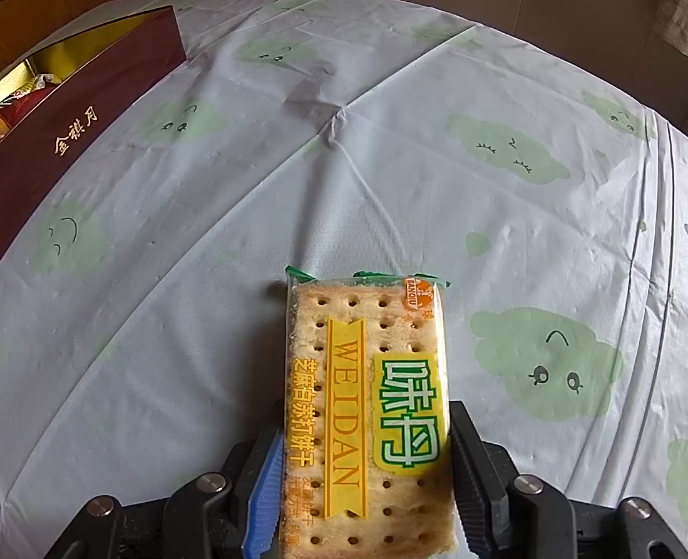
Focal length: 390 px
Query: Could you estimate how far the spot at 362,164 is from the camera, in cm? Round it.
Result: About 18 centimeters
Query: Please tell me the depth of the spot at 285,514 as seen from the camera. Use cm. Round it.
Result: About 9 centimeters
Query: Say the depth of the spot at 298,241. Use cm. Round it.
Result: About 16 centimeters
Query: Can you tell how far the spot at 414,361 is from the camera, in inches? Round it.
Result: About 4 inches
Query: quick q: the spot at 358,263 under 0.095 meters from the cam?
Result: No
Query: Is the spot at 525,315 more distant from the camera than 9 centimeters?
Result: Yes
